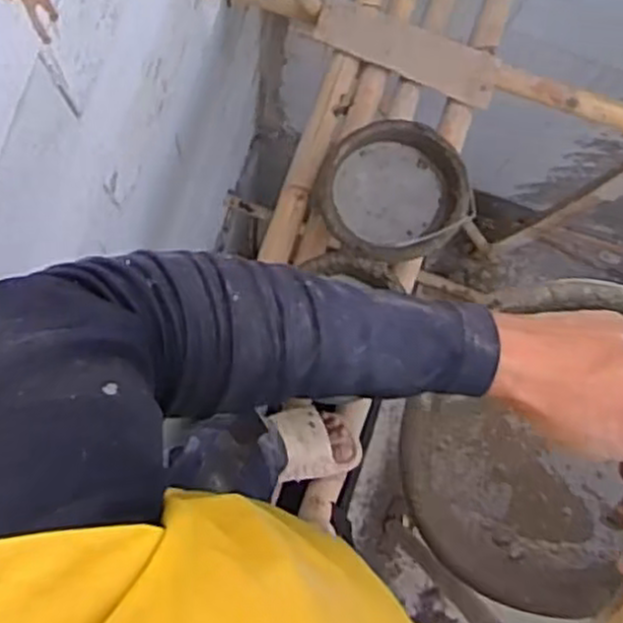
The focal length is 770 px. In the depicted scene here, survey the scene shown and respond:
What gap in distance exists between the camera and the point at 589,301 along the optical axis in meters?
0.619

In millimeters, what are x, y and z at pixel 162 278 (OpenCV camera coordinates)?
(-72, -16, 373)

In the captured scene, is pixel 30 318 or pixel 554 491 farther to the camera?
pixel 554 491

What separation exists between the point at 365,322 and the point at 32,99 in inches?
22.36

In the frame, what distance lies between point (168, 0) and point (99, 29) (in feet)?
1.031

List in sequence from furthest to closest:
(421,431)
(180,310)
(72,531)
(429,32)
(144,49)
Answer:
1. (429,32)
2. (144,49)
3. (421,431)
4. (180,310)
5. (72,531)

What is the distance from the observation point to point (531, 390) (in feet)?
1.261

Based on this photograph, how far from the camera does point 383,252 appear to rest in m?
1.384

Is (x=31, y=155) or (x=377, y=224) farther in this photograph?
(x=377, y=224)

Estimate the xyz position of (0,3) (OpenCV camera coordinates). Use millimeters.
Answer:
(-265, -262, 662)

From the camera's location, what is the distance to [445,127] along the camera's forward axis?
5.211 ft

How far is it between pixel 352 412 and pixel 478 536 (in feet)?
2.788

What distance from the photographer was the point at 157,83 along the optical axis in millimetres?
1303

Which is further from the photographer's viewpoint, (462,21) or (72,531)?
(462,21)

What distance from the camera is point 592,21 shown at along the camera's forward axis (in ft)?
6.333

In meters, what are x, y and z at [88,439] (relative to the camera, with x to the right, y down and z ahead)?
(-0.078, 0.044, 0.268)

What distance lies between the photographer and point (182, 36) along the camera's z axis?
4.518 ft

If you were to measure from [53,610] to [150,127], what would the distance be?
1.254 metres

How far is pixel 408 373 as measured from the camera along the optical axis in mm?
390

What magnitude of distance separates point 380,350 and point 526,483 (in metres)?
0.305

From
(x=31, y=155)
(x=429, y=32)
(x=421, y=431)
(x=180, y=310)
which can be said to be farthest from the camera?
(x=429, y=32)

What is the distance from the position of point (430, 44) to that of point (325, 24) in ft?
0.690

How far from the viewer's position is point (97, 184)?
1.142 metres
